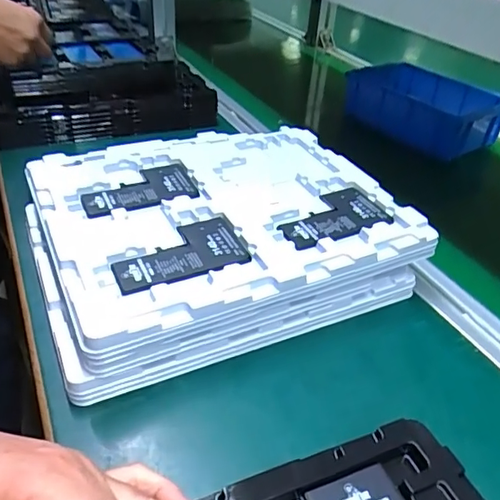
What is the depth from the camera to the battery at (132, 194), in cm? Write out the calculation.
Opposite edges: (81, 202), (191, 179)
Physical size parallel to the image plane ≈ 9.7 cm
Size in the image = sqrt((191 - 81)^2 + (202 - 179)^2) = 112 px
Focal length ≈ 490 px
Depth = focal length * physical size / size in the image = 490 * 9.7 / 112 = 42.4 cm
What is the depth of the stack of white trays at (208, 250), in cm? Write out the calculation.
Opposite edges: (54, 346), (429, 221)
Physical size parallel to the image plane ≈ 35.9 cm
Size in the image = sqrt((429 - 54)^2 + (346 - 221)^2) = 395 px
Depth = focal length * physical size / size in the image = 490 * 35.9 / 395 = 44.5 cm
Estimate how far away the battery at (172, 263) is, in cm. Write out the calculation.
Opposite edges: (113, 272), (238, 237)
Physical size parallel to the image plane ≈ 9.5 cm
Size in the image = sqrt((238 - 113)^2 + (272 - 237)^2) = 130 px
Depth = focal length * physical size / size in the image = 490 * 9.5 / 130 = 35.8 cm
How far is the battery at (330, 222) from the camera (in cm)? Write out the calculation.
Opposite edges: (284, 236), (382, 206)
Physical size parallel to the image plane ≈ 8.5 cm
Size in the image = sqrt((382 - 284)^2 + (236 - 206)^2) = 102 px
Depth = focal length * physical size / size in the image = 490 * 8.5 / 102 = 40.8 cm
